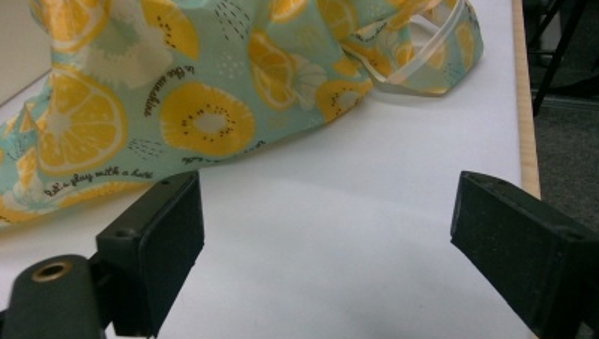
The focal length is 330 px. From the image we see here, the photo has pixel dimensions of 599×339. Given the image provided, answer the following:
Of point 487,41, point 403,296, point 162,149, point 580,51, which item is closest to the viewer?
point 403,296

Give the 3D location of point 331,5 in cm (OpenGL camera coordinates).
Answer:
(1.6, 8.2, -16.1)

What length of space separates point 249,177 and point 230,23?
87mm

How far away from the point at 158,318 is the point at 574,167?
4.148 feet

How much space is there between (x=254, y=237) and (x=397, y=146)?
3.87 inches

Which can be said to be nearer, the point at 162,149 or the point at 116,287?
the point at 116,287

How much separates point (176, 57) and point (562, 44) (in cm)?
119.9

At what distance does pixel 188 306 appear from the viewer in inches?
5.91

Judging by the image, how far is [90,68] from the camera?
0.451 ft

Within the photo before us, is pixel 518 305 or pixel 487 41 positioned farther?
pixel 487 41

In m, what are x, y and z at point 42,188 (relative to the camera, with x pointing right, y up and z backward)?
(-0.134, -0.010, -0.168)

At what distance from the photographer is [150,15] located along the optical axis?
133mm

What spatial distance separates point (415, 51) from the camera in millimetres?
232

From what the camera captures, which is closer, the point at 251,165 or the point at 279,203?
the point at 279,203

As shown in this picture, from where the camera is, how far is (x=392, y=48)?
0.22m

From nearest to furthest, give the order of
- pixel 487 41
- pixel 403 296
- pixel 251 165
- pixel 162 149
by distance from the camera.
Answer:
pixel 403 296
pixel 162 149
pixel 251 165
pixel 487 41

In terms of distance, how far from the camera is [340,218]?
169 mm

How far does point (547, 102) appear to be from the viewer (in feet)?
3.85

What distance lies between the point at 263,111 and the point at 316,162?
0.143ft

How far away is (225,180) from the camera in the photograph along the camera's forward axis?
0.20 metres

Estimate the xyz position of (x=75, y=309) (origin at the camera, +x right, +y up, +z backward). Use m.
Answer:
(-0.035, -0.022, -0.051)

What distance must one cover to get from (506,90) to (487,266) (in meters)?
0.17

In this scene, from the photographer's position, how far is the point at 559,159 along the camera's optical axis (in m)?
1.01
